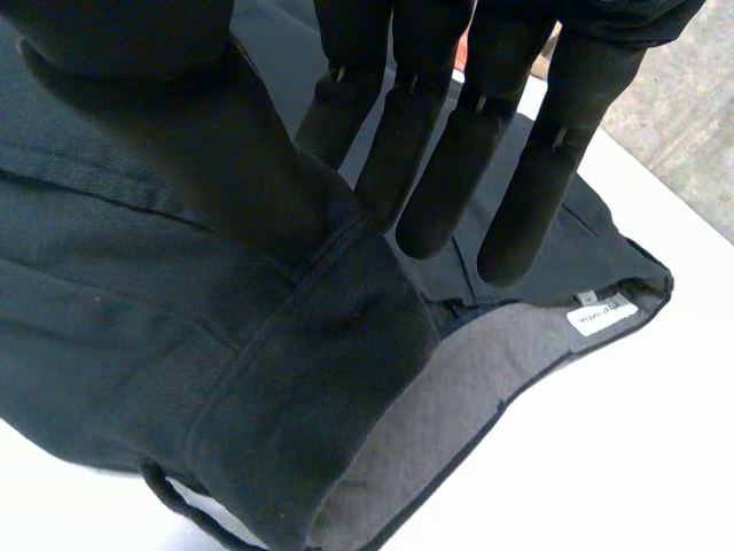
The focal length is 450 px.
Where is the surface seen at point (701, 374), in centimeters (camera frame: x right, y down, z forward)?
(22.8, 6.9, 30.1)

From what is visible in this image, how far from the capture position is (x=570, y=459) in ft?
0.675

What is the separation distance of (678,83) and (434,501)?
659 millimetres

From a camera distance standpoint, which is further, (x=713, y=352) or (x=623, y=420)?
(x=713, y=352)

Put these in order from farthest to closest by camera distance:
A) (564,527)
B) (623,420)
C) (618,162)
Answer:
(618,162), (623,420), (564,527)

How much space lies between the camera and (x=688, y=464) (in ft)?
0.777

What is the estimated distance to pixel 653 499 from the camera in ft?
0.691

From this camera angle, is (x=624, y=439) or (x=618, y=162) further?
(x=618, y=162)

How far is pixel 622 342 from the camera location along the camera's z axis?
28.5 cm

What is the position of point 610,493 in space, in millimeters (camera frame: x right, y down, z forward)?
(112, 100, 203)

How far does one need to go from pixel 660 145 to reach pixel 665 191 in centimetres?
7.4

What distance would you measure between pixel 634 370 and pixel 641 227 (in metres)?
0.249

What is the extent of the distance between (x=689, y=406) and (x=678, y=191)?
1.452ft

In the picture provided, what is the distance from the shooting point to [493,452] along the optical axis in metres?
0.191

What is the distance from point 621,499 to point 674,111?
0.587m

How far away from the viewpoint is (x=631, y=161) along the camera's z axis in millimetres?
626

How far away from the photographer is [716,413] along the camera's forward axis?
277 mm

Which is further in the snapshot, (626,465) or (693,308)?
(693,308)

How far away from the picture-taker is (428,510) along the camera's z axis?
0.169m

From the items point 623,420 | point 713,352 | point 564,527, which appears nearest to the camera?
point 564,527

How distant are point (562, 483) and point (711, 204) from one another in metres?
0.554

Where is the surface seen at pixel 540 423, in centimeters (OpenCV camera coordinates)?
(8.4, 7.1, 21.2)

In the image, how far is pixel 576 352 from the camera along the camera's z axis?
0.258 m
